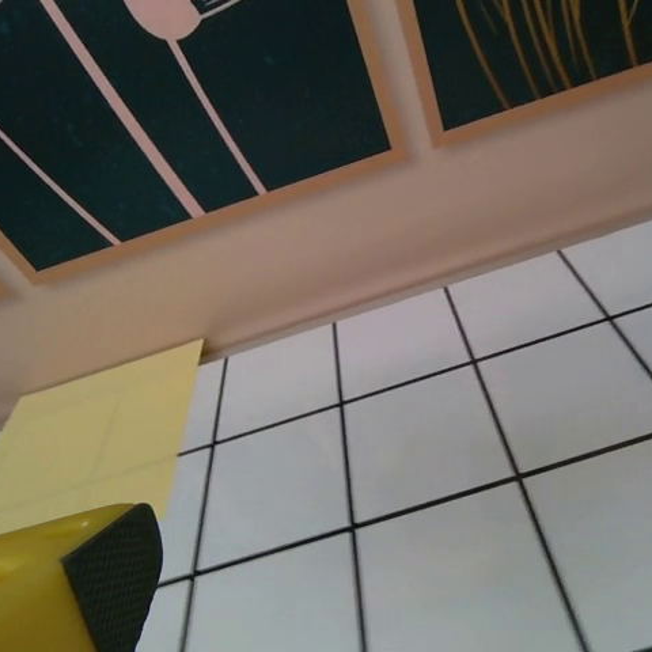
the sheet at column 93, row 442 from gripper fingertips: 17 inches
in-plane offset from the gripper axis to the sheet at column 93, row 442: left 10 inches and down 8 inches
